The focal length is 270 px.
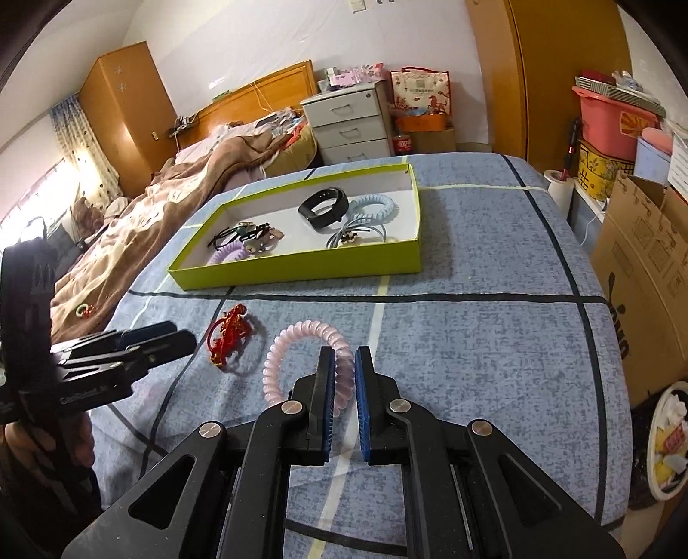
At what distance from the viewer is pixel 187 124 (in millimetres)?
1659

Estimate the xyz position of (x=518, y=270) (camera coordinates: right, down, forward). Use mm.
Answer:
(138, -15, 174)

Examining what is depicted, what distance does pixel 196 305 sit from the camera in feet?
0.836

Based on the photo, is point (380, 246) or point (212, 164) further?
point (212, 164)

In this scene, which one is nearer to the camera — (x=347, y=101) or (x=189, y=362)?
(x=189, y=362)

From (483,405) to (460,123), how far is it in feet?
5.939

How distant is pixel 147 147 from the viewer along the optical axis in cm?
158.3

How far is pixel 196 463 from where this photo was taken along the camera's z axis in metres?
0.047

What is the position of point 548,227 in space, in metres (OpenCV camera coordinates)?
(0.198, -0.059, 0.192)

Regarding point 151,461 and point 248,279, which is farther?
point 248,279

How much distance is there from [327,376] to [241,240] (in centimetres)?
24.5

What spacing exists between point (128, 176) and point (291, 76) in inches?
71.75

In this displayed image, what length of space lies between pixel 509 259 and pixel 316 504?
21.8cm

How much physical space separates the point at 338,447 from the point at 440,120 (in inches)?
63.89

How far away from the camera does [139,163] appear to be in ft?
5.339

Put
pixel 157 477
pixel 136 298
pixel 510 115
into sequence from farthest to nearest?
pixel 510 115 > pixel 136 298 > pixel 157 477

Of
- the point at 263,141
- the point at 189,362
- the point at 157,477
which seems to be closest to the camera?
the point at 157,477

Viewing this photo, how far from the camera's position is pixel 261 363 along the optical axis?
0.606 ft

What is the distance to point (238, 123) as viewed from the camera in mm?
1599

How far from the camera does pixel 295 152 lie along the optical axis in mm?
1167

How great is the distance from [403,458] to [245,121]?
2.167m

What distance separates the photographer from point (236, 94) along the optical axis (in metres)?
1.469

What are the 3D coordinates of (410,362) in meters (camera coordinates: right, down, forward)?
(0.042, 0.045, 0.155)
